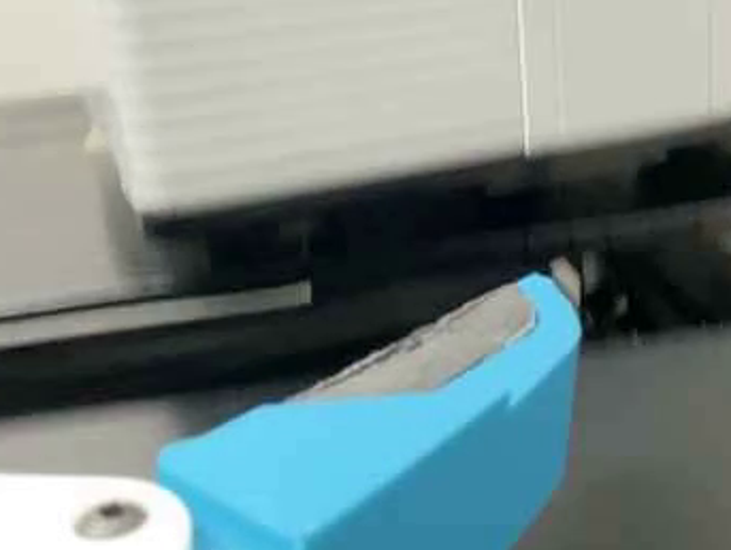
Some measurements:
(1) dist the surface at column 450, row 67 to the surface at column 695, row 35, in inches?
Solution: It's about 3.4 inches.
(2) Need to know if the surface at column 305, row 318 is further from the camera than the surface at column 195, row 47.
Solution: Yes
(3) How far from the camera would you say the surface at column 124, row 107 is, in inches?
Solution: It's about 10.6 inches away.
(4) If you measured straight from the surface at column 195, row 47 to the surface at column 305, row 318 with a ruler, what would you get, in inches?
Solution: Best guess: 4.5 inches.
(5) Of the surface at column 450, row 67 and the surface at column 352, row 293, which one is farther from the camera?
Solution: The farther one is the surface at column 352, row 293.
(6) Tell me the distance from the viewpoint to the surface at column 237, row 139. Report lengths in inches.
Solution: About 11.0 inches from the camera.
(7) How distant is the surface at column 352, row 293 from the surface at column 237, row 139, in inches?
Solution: That's roughly 3.4 inches.
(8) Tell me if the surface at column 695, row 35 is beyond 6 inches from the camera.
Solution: Yes
